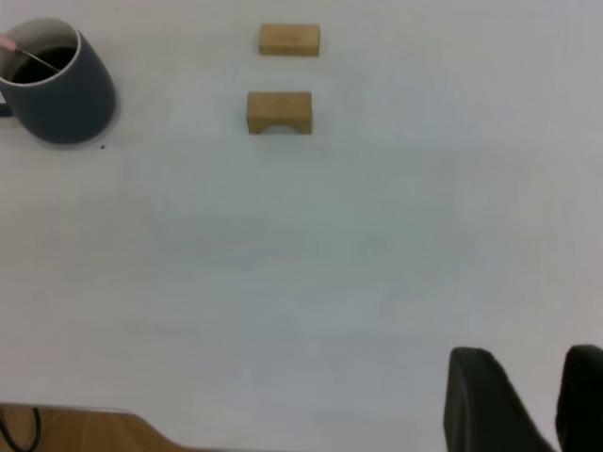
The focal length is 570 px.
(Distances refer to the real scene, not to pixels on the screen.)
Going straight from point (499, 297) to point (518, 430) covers 0.42m.
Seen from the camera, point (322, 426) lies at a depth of 0.44m.
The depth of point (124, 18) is 0.63m.
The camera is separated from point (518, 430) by 0.09m.
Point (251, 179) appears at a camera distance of 0.54m.
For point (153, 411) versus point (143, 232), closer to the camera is point (153, 411).
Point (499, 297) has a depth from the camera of 0.48m.
